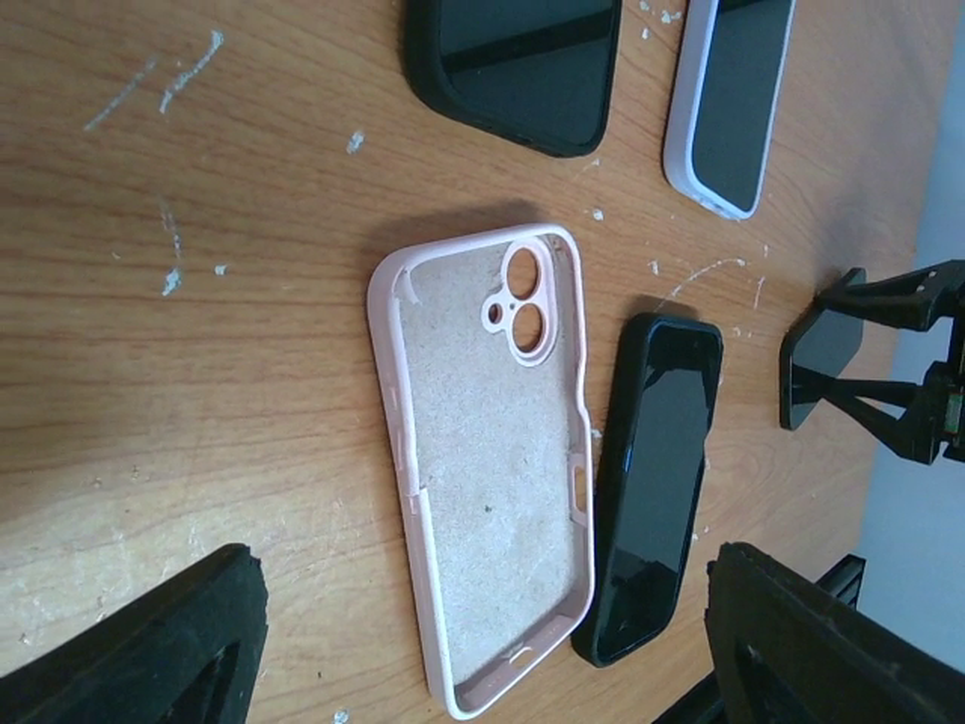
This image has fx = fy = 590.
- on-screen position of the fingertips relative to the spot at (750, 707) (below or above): above
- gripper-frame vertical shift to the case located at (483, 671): 0.11 m down
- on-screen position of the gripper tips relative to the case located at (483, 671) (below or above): above
